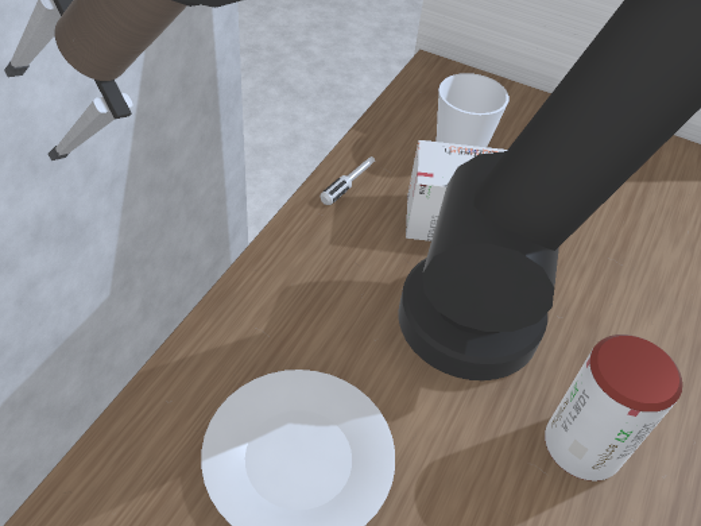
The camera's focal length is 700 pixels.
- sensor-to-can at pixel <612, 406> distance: 51 centimetres
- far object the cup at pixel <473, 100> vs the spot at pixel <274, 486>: the cup at pixel <473, 100>
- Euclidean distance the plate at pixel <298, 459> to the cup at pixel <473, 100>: 47 centimetres
